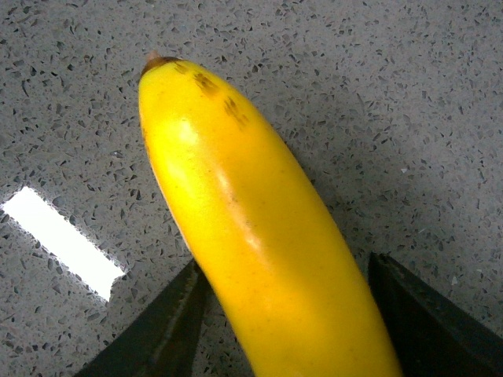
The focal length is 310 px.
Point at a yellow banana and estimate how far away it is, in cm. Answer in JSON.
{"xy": [261, 233], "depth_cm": 7.3}
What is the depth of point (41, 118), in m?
0.111
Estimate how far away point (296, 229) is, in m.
0.075
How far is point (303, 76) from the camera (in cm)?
12.9
